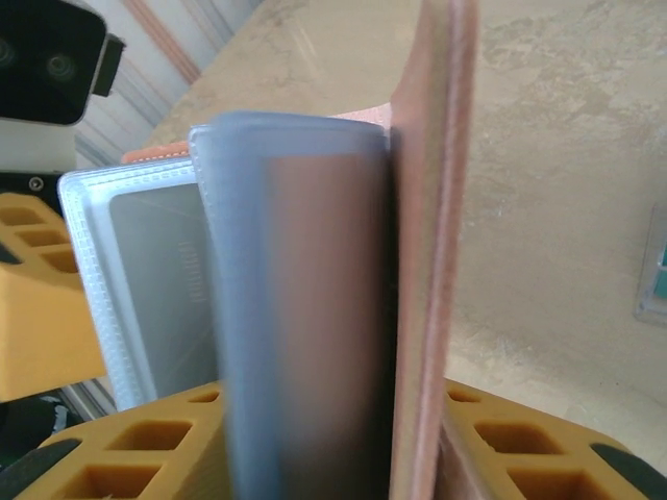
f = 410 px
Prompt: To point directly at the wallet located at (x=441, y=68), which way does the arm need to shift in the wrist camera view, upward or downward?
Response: Up.

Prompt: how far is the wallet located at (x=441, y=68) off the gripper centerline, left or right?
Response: Something like 1.2 cm to the right.

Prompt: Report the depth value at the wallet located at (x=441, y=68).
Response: Depth: 4.6 cm.

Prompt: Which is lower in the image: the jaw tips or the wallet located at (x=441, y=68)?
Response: In the image, the jaw tips appear lower than the wallet located at (x=441, y=68).

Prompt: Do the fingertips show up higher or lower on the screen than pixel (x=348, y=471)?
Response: In the shot, the fingertips appear higher than pixel (x=348, y=471).

